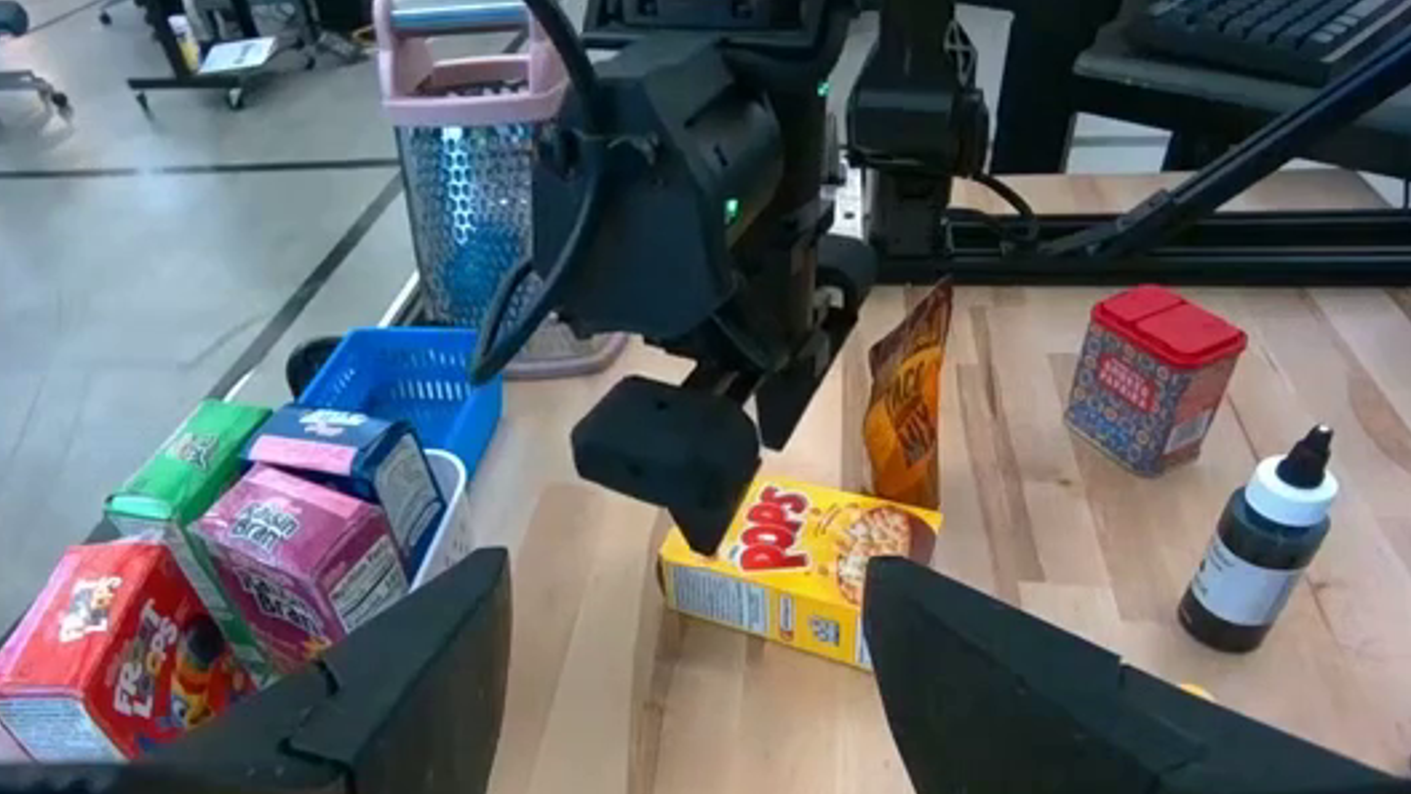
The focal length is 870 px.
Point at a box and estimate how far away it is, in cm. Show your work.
Position in the image: (778, 586)
Opposite edges: (771, 639), (814, 487)
Span in the image = √((814 - 771)² + (639 - 487)²) = 158 px
True span ≈ 7.9 cm
Distance from the camera = focal length × true span / span in the image = 870 × 7.9 / 158 = 43.5 cm
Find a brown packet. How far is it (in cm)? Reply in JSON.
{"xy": [909, 348], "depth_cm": 43.0}
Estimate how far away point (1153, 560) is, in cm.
43.4
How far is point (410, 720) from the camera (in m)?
0.070
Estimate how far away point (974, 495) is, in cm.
48.1
